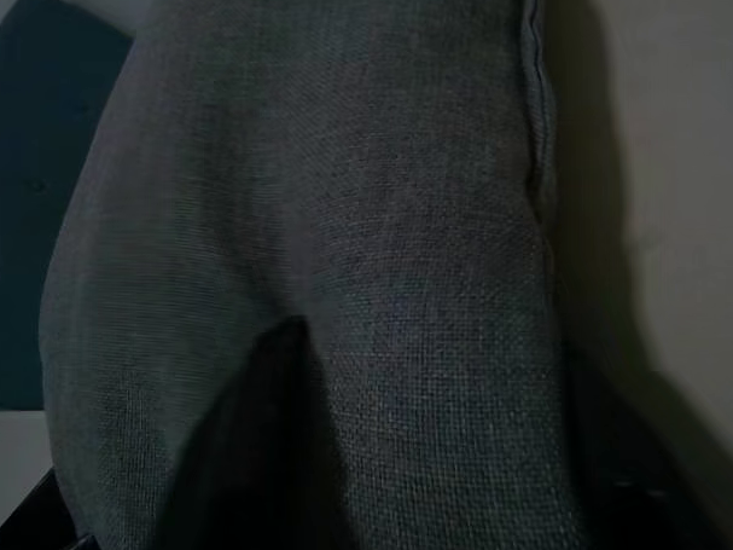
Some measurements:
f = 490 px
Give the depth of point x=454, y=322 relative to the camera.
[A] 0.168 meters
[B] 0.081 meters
B
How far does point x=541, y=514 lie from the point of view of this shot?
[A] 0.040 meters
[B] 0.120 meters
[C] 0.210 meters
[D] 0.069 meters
D
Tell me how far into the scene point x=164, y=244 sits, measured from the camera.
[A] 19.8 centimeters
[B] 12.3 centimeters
B
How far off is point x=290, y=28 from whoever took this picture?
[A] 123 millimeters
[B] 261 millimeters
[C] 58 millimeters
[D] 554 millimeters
A
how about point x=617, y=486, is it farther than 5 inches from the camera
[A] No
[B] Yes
A
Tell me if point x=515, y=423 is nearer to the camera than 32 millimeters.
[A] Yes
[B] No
B
